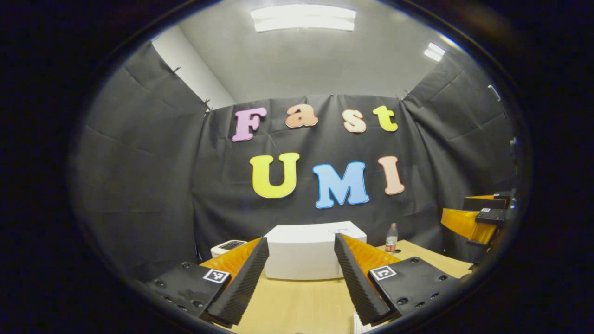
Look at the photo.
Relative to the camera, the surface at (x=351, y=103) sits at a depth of 46.4 in.
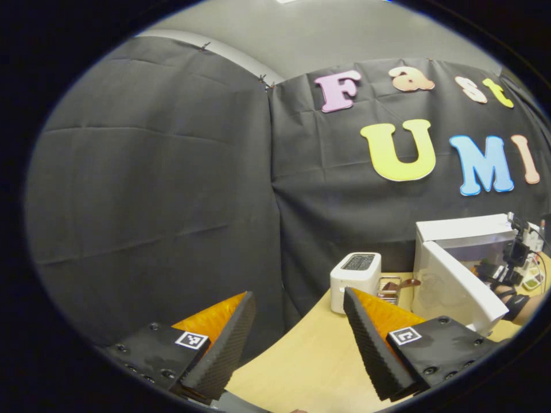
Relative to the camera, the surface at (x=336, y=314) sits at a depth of 19.0 in.
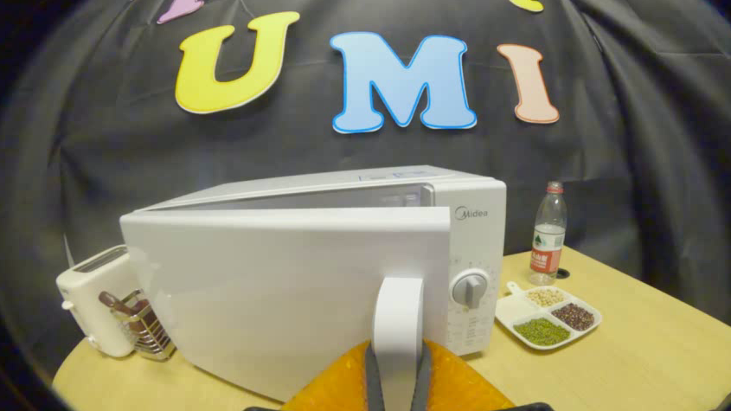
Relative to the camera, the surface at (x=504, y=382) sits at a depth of 10.1 in.
